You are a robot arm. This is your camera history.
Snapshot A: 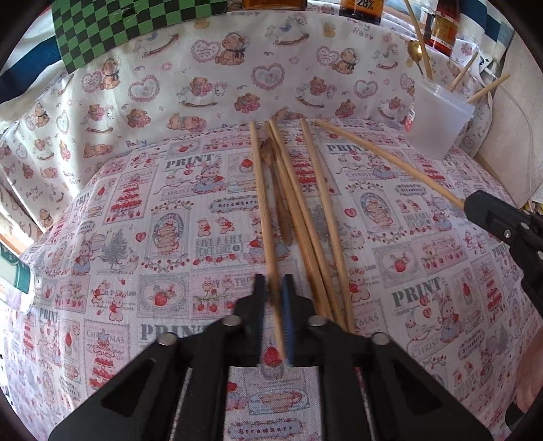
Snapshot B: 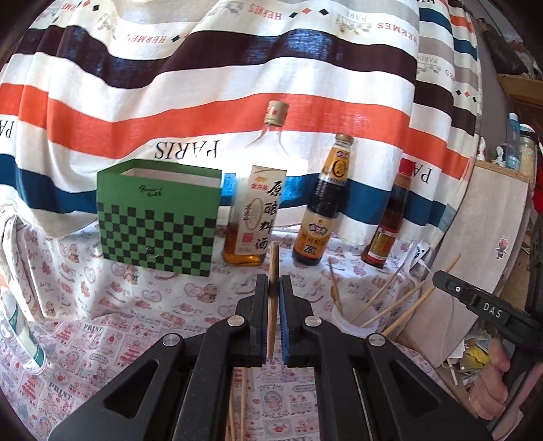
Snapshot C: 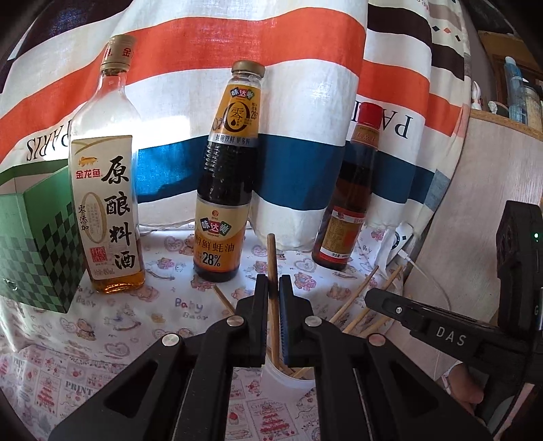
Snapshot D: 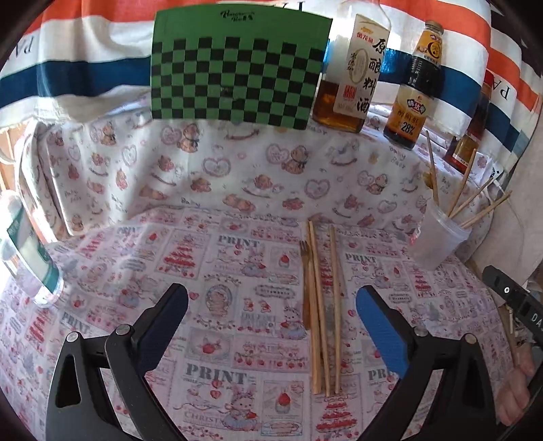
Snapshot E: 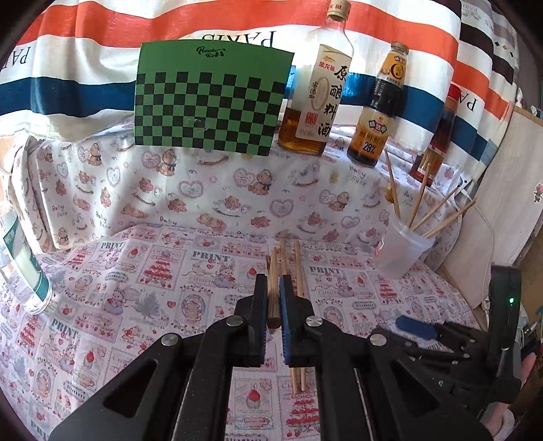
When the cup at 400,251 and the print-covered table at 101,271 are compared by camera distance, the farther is the cup.
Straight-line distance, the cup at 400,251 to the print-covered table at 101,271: 46.7 cm.
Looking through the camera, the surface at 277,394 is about 15.4 cm away.
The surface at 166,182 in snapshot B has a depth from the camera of 21.7 cm.
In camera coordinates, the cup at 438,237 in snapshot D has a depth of 24.3 cm.
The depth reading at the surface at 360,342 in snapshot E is 6.5 cm.
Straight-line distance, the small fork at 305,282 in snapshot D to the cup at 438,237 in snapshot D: 22.1 cm.
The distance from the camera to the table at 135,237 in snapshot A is 15.0 cm.
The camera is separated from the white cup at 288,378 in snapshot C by 17.9 cm.
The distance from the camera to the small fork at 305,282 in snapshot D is 23.6 cm.
